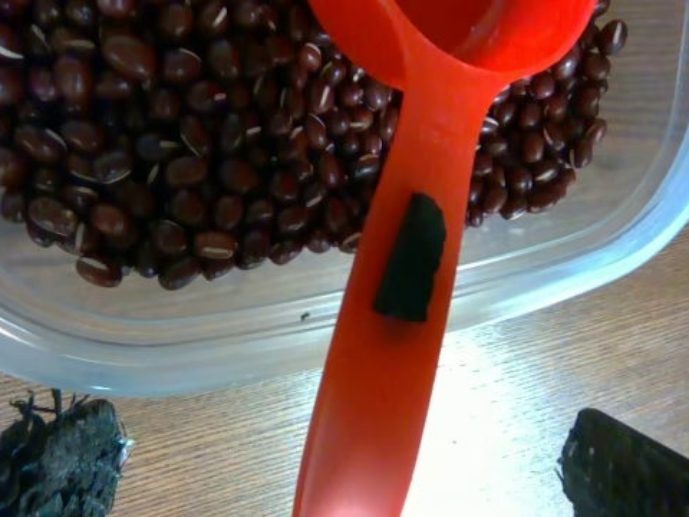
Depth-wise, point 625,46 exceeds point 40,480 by 4.0 cm.
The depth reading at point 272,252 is 9.8 cm.
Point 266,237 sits 9.6 cm from the camera.
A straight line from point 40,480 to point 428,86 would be 8.5 cm long.
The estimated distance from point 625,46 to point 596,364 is 15.4 cm.
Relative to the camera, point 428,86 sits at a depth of 7.2 cm.
